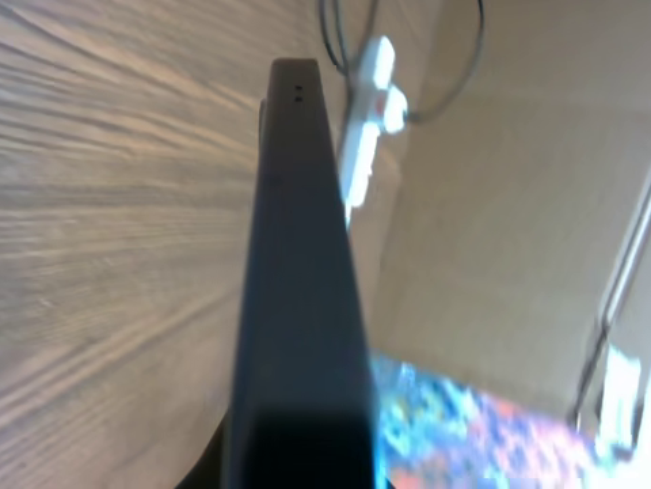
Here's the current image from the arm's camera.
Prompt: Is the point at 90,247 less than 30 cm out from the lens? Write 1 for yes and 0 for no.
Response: 1

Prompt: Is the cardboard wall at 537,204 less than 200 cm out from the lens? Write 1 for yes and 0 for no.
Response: 1

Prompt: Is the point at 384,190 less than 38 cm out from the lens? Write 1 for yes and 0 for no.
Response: 0

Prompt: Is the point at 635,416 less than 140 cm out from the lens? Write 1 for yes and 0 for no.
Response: 1

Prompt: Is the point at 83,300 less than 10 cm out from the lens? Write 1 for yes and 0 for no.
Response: 0

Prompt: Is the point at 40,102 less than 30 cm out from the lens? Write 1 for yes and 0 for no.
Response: 1

